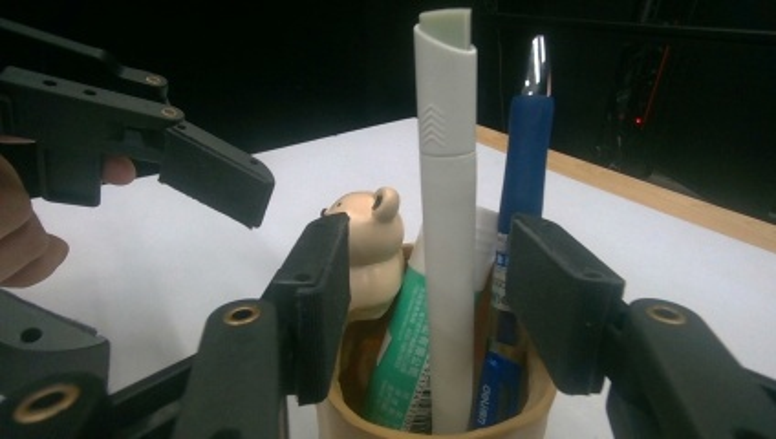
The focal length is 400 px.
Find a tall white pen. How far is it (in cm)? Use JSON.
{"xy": [445, 52], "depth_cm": 7.6}
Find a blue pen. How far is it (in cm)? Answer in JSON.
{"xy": [496, 403], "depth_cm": 11.3}
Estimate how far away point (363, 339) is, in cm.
13.4
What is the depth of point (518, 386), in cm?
11.4
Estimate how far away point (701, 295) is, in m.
0.24
